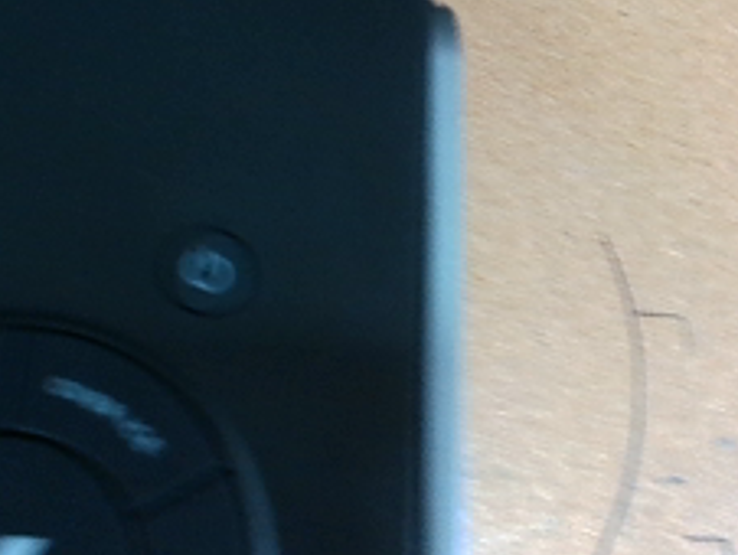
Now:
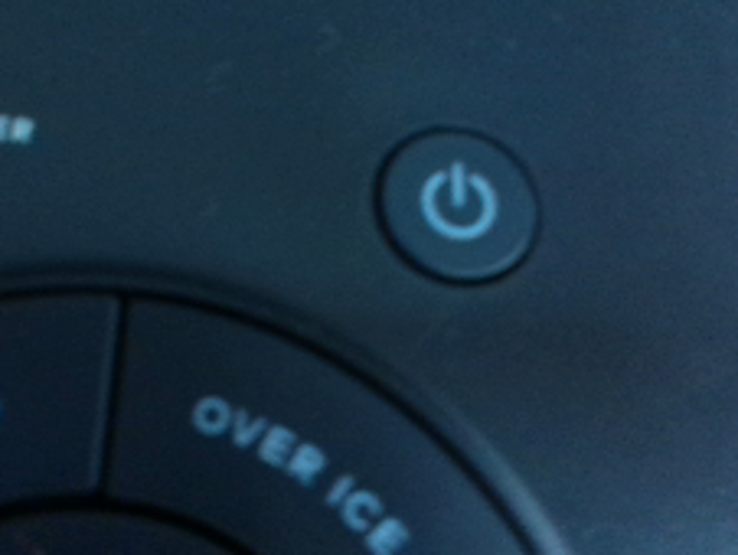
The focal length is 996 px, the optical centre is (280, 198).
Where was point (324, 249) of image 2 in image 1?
[134, 299]
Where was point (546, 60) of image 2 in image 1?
[267, 185]
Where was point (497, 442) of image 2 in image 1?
[220, 399]
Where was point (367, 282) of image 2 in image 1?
[156, 316]
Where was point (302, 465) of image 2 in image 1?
[115, 413]
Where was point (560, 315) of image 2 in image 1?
[260, 331]
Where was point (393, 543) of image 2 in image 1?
[158, 448]
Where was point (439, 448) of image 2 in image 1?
[188, 403]
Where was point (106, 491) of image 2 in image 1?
[12, 426]
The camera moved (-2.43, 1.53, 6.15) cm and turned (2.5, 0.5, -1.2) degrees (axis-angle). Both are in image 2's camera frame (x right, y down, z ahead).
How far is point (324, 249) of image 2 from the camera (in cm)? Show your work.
Match in image 1: (134, 299)
Lens distortion: small
Corrected for the turn = (134, 299) rotated by (-2.5, -0.5, 1.2) degrees = (122, 340)
Disparity in x = 122 − 324 = -202 px
Pixels from centre = 122 − 280 = -158 px
Depth = (focal length × move right − pixels from centre × move ahead) ÷ disparity = (996 × (-2.43) − (-158) × 6.15) ÷ (-202) = (-2420.28 − (-971.7)) ÷ (-202) = -1448.58 ÷ (-202) = 7.2 cm
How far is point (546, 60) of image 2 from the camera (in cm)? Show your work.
Match in image 1: (267, 185)
Lens distortion: small
Corrected for the turn = (267, 185) rotated by (-2.5, -0.5, 1.2) degrees = (258, 228)
Disparity in x = 258 − 546 = -288 px
Pixels from centre = 258 − 280 = -22 px
Depth = (focal length × move right − pixels from centre × move ahead) ÷ disparity = (996 × (-2.43) − (-22) × 6.15) ÷ (-288) = (-2420.28 − (-135.3)) ÷ (-288) = -2284.98 ÷ (-288) = 7.9 cm
